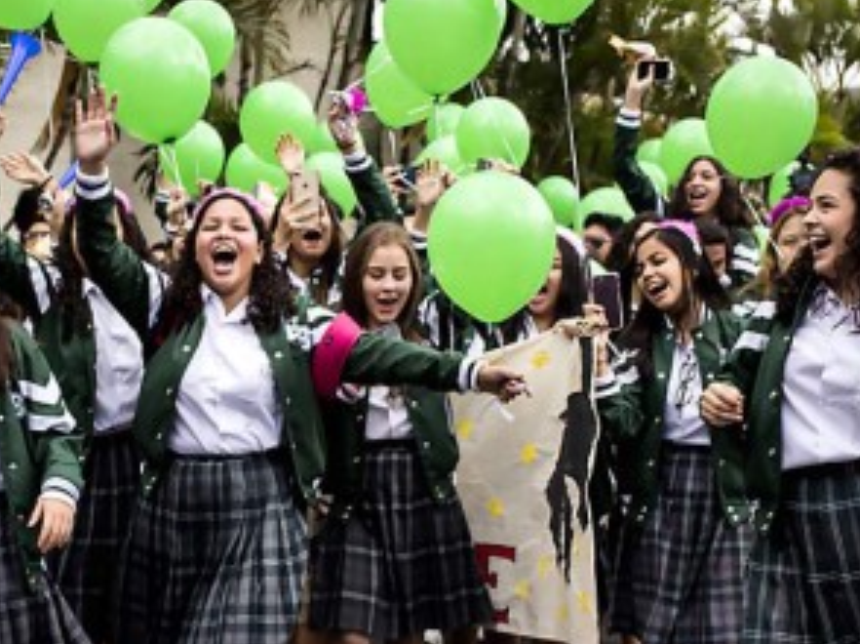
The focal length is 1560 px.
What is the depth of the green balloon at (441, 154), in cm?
777.3
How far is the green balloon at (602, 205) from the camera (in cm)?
959.0
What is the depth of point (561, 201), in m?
9.734
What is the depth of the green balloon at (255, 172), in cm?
918.0
